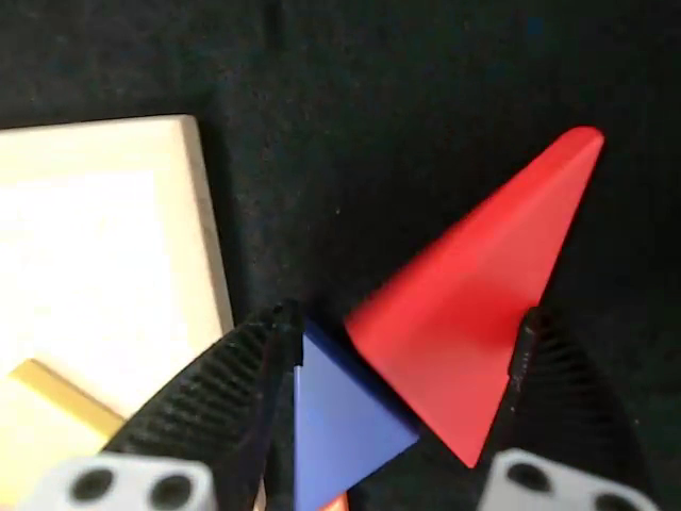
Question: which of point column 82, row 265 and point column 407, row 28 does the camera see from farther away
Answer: point column 82, row 265

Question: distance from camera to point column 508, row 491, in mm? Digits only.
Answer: 71

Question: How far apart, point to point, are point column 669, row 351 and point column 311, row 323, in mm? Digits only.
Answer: 91

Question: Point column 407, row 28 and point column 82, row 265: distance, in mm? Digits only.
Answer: 98

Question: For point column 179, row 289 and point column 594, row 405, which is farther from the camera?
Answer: point column 179, row 289

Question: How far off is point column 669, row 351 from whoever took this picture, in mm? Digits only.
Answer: 122

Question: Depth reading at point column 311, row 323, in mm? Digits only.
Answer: 127

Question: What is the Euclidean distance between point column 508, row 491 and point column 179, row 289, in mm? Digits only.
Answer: 88

